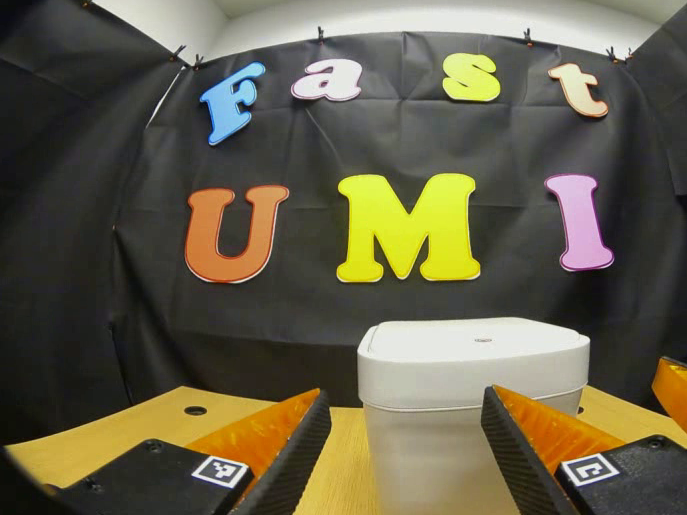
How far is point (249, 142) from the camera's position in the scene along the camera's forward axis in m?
0.886

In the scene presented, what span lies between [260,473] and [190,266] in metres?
0.842

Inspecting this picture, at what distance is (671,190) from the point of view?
50.8 cm

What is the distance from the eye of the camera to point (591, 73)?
2.182 ft

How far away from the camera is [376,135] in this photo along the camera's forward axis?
829 millimetres

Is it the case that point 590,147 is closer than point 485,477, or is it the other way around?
point 485,477

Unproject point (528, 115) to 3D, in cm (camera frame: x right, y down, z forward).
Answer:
(53.4, -50.1, 75.8)

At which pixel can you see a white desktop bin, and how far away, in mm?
[466,433], 184 mm

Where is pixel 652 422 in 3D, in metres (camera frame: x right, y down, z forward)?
(0.546, 0.364, 0.296)

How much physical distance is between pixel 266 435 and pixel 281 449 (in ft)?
0.037

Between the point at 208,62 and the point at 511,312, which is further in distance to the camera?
the point at 208,62

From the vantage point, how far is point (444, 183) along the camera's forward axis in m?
0.783

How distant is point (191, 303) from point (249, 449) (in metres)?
0.796

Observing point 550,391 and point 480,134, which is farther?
point 480,134

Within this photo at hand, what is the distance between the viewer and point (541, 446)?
0.077 metres

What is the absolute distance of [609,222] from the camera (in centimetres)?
62.5

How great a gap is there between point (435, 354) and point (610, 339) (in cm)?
73.6

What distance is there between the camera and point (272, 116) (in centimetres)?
88.4
